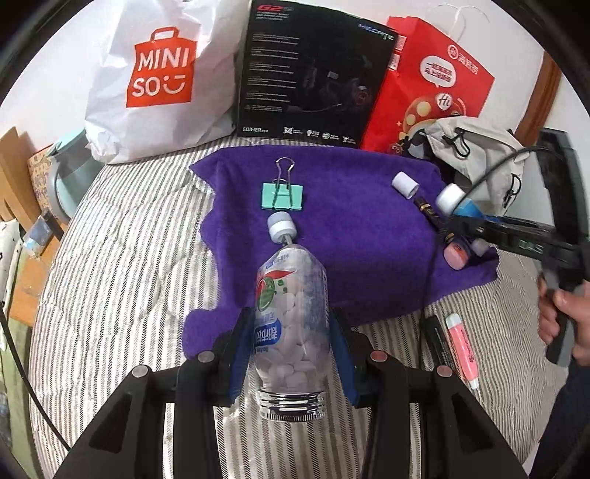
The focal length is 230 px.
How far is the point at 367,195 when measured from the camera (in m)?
0.28

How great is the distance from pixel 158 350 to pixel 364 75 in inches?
16.22

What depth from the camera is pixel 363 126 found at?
1.051 ft

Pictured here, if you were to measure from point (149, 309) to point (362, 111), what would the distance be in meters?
0.39

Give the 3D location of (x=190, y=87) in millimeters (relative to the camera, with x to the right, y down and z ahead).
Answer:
(-117, -195, 188)

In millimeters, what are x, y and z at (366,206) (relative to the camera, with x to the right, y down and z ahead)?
(92, -61, 262)

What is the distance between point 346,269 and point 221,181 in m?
0.15

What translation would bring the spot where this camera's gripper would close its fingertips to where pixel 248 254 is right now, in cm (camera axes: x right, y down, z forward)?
(-3.6, -3.6, 5.9)

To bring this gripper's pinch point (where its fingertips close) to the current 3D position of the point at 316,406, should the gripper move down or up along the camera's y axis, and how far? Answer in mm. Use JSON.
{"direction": "down", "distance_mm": 31}

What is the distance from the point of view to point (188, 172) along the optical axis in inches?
10.28

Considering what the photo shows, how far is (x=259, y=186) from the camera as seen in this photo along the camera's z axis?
0.809ft

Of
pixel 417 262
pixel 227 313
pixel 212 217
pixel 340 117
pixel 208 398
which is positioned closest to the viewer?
pixel 208 398

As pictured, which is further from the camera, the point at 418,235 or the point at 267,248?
the point at 418,235

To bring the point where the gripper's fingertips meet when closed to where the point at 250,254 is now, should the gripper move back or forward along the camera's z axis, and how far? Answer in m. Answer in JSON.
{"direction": "forward", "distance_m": 0.062}

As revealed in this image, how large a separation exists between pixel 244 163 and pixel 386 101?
0.25m

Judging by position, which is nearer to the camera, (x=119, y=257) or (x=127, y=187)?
(x=119, y=257)

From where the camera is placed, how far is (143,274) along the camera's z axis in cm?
17.5

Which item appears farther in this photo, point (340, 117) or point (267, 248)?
point (340, 117)

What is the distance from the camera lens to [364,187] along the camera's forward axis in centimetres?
28.5

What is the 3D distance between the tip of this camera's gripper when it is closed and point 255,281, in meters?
0.05

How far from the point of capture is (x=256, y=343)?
97mm

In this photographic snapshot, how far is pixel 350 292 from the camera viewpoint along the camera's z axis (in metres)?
0.19

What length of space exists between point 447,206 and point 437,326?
0.395ft

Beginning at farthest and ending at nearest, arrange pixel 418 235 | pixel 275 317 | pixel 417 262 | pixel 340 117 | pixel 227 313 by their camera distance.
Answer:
pixel 340 117 → pixel 418 235 → pixel 417 262 → pixel 227 313 → pixel 275 317

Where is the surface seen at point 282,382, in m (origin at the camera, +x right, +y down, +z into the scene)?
(-0.004, 0.053, 0.085)

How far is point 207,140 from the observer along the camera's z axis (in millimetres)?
284

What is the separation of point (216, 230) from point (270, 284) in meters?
0.09
